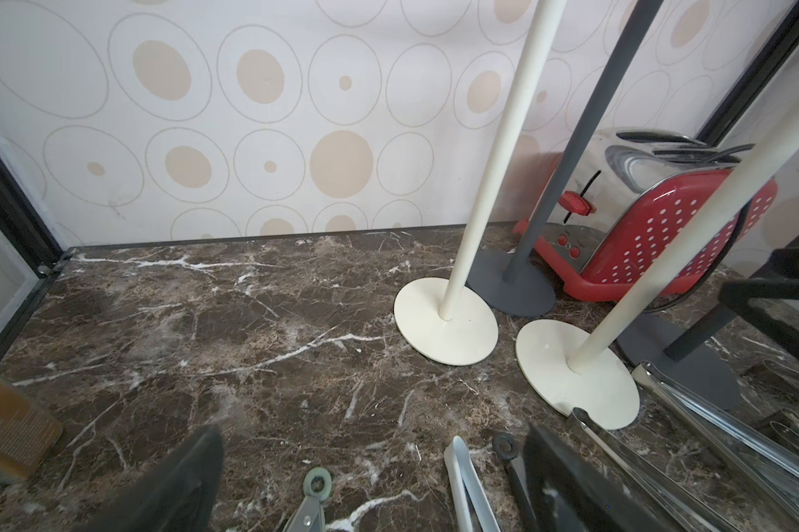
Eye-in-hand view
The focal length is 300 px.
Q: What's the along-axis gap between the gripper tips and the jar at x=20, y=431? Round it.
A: 9 cm
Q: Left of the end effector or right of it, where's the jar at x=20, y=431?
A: left
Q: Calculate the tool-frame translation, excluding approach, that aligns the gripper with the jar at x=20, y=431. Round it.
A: left: 27 cm / down: 12 cm
